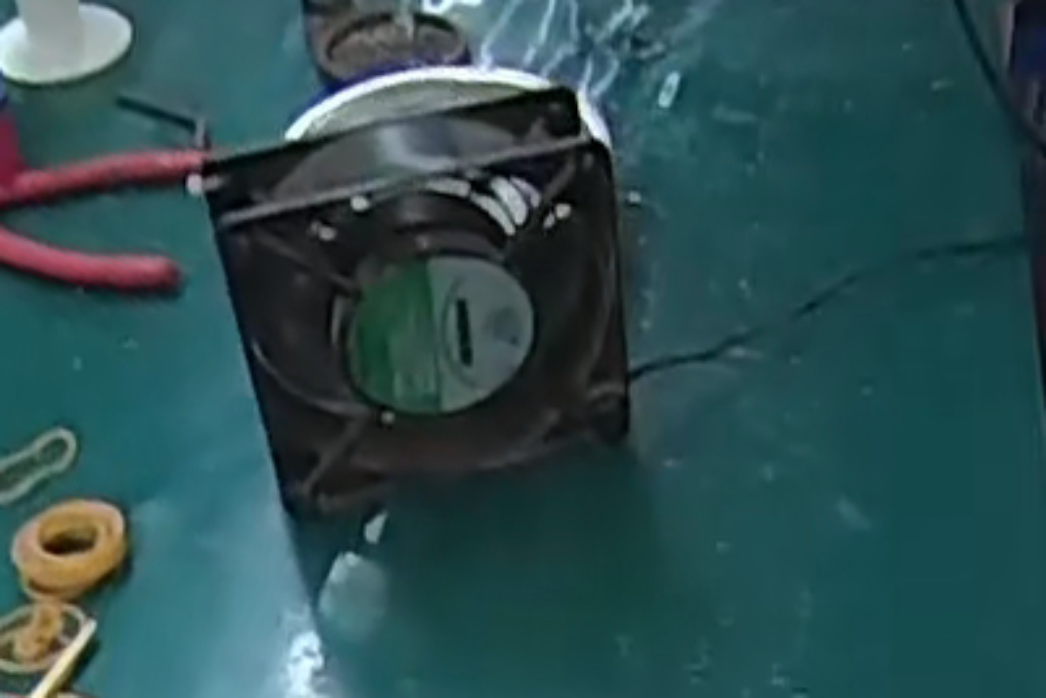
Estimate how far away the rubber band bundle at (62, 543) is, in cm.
56.2
